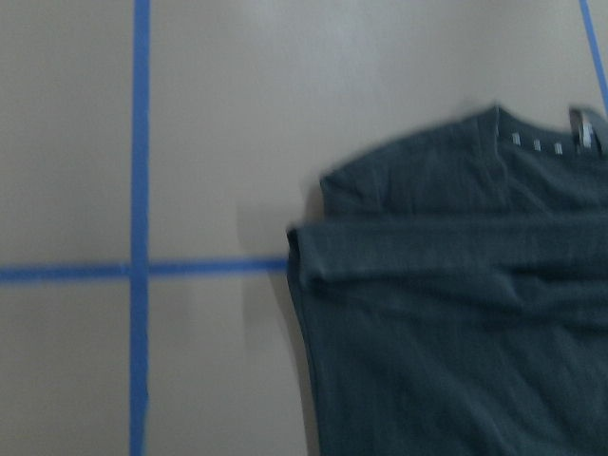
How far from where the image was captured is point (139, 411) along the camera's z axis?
0.24 metres

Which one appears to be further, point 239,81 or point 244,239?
point 239,81

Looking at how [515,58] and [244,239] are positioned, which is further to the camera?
[515,58]

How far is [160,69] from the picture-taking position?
0.936ft

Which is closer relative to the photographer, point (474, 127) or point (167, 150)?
point (167, 150)

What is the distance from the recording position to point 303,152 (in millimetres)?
300

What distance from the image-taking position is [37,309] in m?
0.24

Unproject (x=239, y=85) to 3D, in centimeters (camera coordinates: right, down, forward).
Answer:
(-4.4, -9.8, 29.8)

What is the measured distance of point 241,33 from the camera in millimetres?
308

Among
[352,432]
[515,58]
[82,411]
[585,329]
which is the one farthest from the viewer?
[515,58]

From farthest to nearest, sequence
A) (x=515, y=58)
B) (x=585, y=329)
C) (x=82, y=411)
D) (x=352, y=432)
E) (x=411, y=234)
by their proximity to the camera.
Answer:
(x=515, y=58), (x=585, y=329), (x=411, y=234), (x=352, y=432), (x=82, y=411)

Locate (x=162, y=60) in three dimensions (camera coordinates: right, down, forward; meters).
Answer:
(-0.092, -0.111, 0.288)

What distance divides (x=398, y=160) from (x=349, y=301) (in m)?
0.11

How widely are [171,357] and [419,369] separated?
15.1 cm

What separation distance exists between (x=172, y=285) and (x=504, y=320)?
0.728 feet

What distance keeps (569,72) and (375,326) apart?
0.30 m

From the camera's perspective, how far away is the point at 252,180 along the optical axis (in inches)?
11.23

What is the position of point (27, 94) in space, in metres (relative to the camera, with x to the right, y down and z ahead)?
(-0.164, -0.080, 0.260)

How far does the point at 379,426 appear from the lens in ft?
0.88

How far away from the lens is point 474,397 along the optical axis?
0.933 feet

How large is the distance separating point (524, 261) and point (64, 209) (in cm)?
30.3

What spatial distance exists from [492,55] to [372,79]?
0.12 metres

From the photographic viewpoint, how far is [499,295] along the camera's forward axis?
0.30 m
